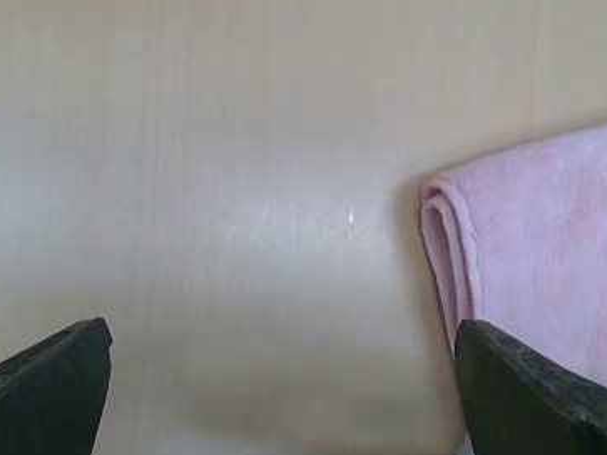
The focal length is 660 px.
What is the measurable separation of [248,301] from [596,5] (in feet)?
0.78

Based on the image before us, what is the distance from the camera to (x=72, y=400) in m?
0.13

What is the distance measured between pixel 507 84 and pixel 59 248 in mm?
216

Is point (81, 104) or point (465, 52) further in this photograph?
point (465, 52)

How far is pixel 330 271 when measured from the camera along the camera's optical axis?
27.4cm

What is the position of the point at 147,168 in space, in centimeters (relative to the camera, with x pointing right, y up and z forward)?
(-5.9, 2.2, 24.9)

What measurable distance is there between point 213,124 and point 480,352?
0.531 feet

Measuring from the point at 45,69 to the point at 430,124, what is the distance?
16.2 centimetres

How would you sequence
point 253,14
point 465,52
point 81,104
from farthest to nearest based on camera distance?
point 465,52 > point 253,14 > point 81,104

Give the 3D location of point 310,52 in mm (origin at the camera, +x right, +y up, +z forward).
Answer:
(3, 73, 278)

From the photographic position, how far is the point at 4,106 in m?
0.23

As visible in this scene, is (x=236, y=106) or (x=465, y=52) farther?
(x=465, y=52)

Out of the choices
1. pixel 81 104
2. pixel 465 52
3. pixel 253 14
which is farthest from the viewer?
pixel 465 52

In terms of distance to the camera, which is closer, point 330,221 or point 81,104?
point 81,104

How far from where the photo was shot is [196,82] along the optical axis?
0.848ft

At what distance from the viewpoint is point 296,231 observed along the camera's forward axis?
27.0 cm

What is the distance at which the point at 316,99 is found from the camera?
0.28m

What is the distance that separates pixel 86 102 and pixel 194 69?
0.04m

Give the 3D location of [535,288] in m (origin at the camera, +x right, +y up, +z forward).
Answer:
(0.107, -0.028, 0.300)

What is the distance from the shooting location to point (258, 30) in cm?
27.0

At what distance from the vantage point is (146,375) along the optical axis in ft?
0.80

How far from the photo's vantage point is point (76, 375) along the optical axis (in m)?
0.13

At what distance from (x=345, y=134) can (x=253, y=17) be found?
6.1 centimetres
